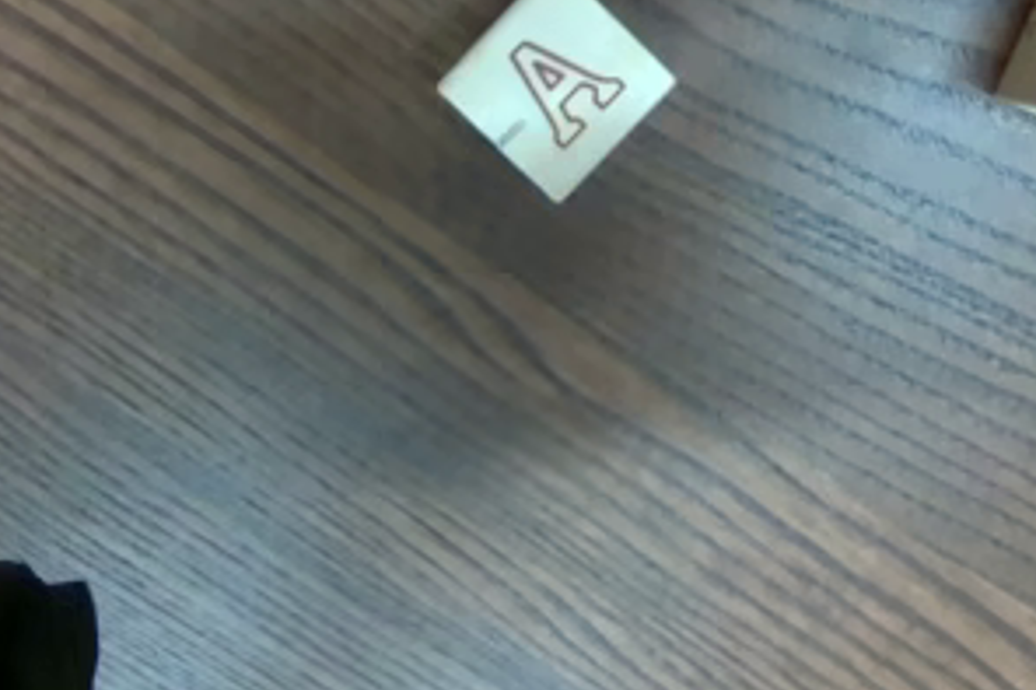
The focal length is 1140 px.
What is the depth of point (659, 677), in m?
0.247
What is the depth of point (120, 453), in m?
0.237
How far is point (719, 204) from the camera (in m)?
0.228
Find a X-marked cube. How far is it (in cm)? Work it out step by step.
Position in the image: (554, 85)
Edge pixels: (495, 145), (618, 21)
Apparent size = sqrt((618 - 495)^2 + (145 - 21)^2) = 175 px
Real size ≈ 3.0 cm
Depth = focal length * real size / apparent size = 1140 * 3.0 / 175 = 19.5 cm
